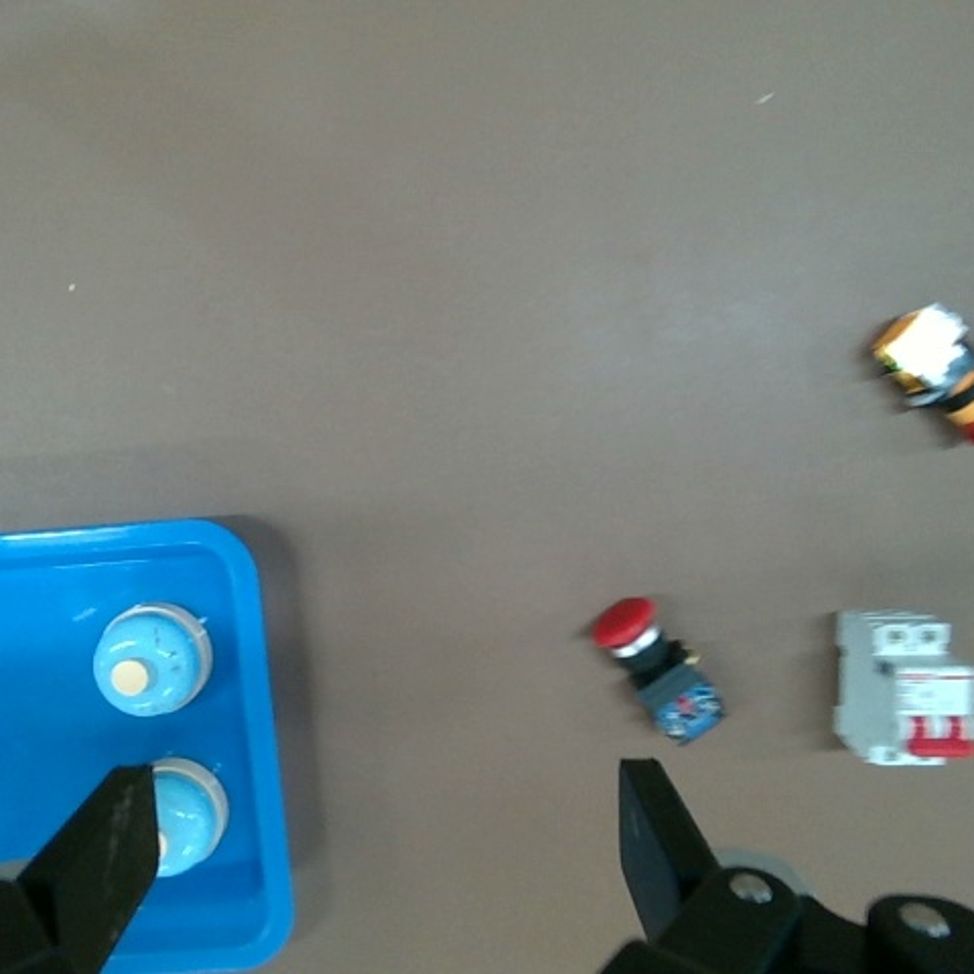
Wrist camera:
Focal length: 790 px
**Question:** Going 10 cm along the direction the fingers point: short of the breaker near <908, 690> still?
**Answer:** Yes.

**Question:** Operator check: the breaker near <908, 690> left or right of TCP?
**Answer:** Right.

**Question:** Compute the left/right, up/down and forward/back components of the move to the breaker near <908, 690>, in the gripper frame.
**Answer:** 24.7 cm to the right / 6.6 cm down / 21.6 cm forward.

